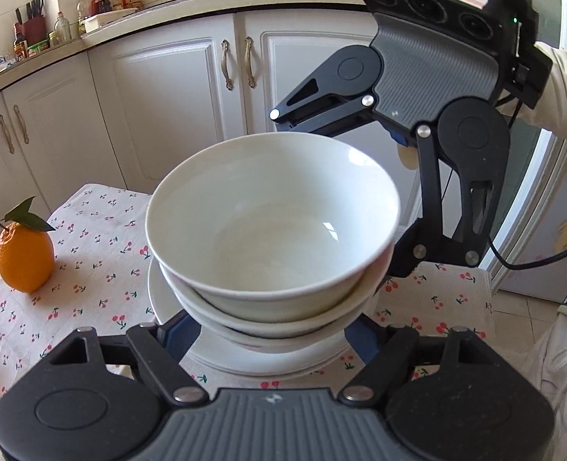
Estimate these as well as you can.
How far would I have to move to get from pixel (212, 277) to the stacked bowls @ (273, 229) in a straight line?

~4.4 centimetres

When you look at this picture and think about how far things are from the camera, which would you say is nearer, pixel (113, 413) or the stacked bowls @ (273, 229)?

pixel (113, 413)

Work out how far pixel (145, 254) is from the camera's viewpoint.

~28.9 centimetres

Say the depth of pixel (175, 222).

~12.8 centimetres

Determine the distance from pixel (175, 222) to pixel (46, 267).

~25.4 centimetres

Estimate the real-world distance between pixel (41, 223) and pixel (145, 254).

~13.5 centimetres

Can you measure pixel (113, 413) to pixel (162, 227)?

~8.5 centimetres

